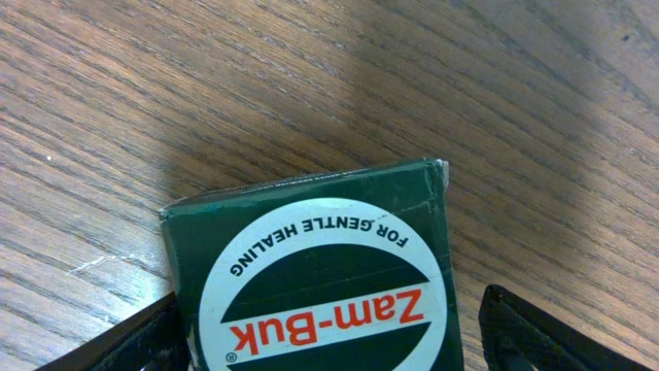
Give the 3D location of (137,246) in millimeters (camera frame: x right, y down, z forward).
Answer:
(-57, 18, 98)

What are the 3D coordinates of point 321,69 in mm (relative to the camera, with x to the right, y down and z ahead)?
(-3, -34, 98)

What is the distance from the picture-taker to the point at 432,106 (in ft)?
0.334

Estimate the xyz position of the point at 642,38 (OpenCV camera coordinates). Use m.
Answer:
(0.098, -0.047, 0.105)

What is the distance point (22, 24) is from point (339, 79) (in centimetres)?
8.8

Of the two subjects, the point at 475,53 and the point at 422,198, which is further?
the point at 475,53

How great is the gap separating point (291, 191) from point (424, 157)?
49 mm

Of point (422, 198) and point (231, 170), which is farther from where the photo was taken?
point (231, 170)

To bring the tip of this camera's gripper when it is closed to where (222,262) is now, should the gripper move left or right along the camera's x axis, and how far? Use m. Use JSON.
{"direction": "left", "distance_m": 0.023}

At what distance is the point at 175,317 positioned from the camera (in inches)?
3.18

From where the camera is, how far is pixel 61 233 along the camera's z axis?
0.315 ft

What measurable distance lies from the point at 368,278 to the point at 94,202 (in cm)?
8.2

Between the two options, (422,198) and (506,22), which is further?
(506,22)

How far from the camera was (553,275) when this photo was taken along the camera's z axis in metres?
0.110

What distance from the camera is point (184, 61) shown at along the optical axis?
9.5 centimetres

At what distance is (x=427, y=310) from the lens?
0.078 m

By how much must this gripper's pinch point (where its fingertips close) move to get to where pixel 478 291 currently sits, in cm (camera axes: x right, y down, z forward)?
(4.9, 0.0, 1.3)

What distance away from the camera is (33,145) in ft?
0.307

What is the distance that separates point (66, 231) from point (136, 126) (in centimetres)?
3.7

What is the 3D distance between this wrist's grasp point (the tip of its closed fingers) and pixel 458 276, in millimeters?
44

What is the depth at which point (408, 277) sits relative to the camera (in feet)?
0.251

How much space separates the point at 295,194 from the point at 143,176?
53mm

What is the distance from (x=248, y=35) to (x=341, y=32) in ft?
0.088

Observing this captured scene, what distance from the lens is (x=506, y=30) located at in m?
0.101

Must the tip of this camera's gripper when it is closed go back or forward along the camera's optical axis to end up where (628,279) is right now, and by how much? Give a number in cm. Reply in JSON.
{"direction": "forward", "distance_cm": 1.8}
